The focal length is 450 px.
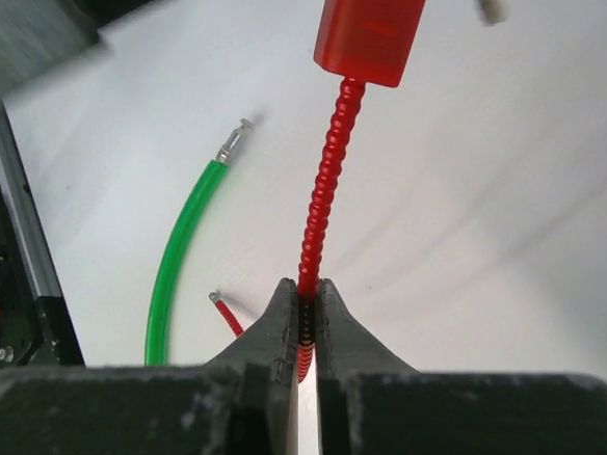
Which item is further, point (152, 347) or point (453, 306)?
point (152, 347)

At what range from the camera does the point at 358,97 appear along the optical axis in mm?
95

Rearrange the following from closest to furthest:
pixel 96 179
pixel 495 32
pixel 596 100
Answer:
1. pixel 596 100
2. pixel 495 32
3. pixel 96 179

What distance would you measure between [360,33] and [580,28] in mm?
172

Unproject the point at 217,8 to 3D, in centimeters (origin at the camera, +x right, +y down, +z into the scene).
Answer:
(-6.6, -16.7, 34.4)

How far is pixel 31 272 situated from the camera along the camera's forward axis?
1.370ft

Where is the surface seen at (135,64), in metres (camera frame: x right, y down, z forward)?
(-0.146, -0.141, 0.391)

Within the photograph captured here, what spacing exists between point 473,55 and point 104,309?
0.316 m

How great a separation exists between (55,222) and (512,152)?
15.44 inches

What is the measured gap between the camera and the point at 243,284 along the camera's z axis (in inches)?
11.12

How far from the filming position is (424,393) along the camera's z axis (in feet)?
0.107

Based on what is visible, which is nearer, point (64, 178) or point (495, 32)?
point (495, 32)

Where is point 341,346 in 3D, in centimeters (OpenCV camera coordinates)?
(0.7, 2.3, 8.8)

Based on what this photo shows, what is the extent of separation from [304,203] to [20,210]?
0.339 m

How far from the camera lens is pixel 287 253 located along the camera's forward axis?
26.8cm

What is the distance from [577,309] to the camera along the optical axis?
0.603 ft

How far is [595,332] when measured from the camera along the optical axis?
179mm

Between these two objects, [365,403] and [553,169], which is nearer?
[365,403]

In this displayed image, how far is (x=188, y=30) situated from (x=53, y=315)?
10.71 inches

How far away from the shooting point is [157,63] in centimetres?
37.4

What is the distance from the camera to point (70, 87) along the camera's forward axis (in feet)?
1.465

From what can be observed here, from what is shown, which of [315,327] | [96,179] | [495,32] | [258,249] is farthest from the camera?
[96,179]

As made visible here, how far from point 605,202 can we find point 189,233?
0.803 ft
